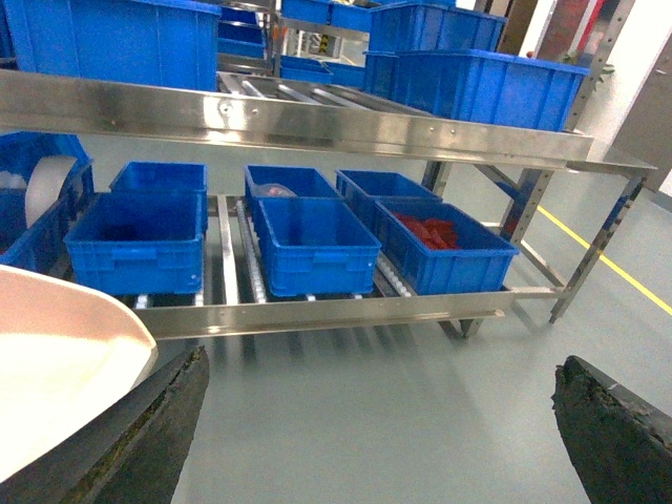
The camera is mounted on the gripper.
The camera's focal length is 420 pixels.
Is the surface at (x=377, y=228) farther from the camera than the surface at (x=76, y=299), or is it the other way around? the surface at (x=377, y=228)
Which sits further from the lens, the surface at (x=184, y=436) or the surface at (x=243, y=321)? the surface at (x=243, y=321)
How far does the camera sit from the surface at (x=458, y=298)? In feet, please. roughly 4.6 feet
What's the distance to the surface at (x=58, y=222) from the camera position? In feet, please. roughly 4.1 feet
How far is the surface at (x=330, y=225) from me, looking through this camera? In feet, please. roughly 5.5 feet
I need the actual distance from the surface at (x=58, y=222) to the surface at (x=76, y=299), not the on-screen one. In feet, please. roughly 4.2 feet
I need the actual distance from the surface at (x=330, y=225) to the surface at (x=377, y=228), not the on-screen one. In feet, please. roughly 0.6 feet
